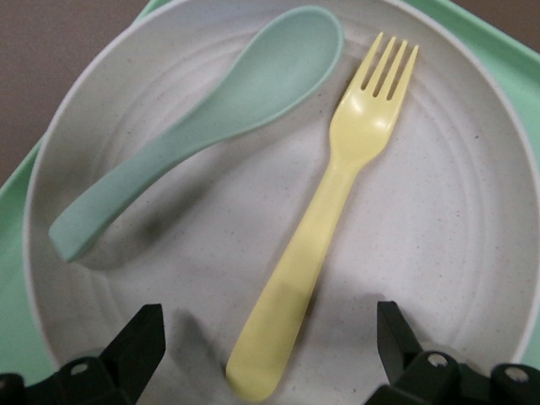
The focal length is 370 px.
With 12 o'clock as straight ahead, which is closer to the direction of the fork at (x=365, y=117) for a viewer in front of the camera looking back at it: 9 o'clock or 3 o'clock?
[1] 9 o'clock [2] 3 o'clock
1
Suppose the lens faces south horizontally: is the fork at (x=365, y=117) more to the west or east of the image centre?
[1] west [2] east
1
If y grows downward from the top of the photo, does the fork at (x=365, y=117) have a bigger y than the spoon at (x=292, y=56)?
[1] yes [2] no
1
